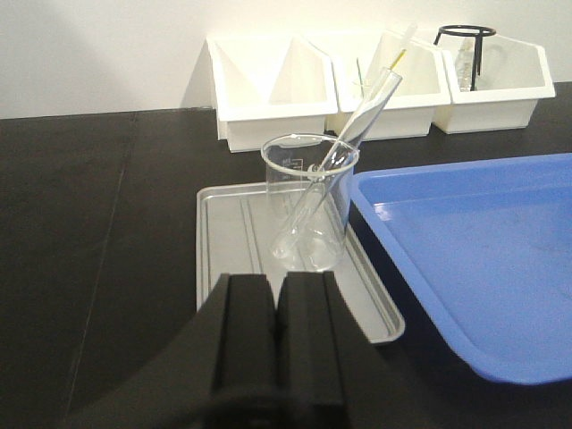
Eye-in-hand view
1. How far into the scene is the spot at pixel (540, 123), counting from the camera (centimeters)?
Maybe 67.0 cm.
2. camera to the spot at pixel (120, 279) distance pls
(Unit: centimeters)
About 36.6 cm from the camera.
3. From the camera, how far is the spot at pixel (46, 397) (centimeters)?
About 27.1 cm from the camera.
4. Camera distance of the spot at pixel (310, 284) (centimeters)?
It's roughly 10.5 cm from the lens.
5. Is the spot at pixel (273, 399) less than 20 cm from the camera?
yes
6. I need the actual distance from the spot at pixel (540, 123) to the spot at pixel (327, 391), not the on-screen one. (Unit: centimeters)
73.0 cm
